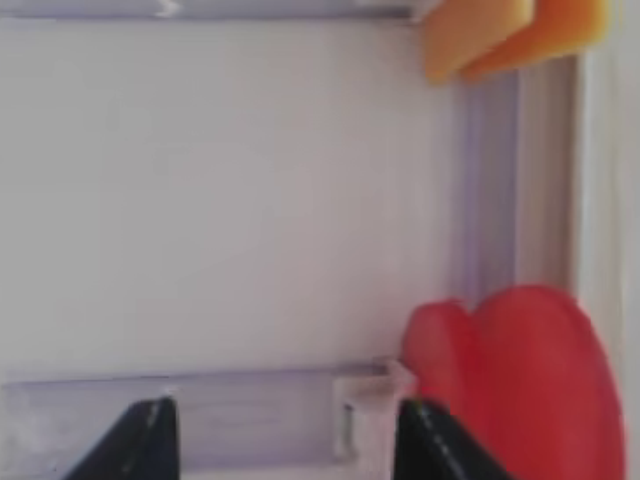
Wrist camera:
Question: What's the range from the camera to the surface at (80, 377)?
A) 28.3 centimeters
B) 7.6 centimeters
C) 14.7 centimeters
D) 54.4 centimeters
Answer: A) 28.3 centimeters

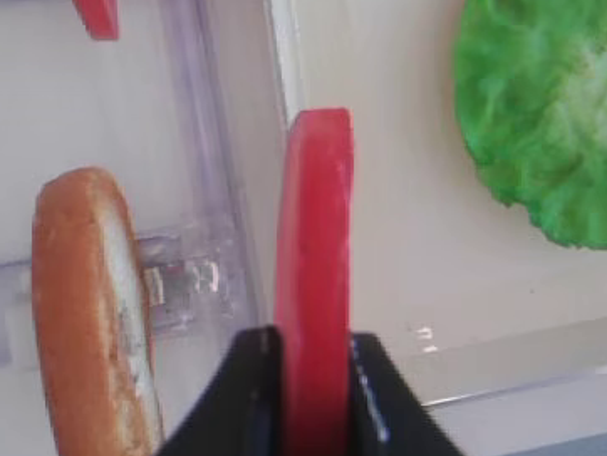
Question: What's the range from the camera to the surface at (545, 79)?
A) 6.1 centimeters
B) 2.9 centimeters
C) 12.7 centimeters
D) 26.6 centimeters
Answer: D) 26.6 centimeters

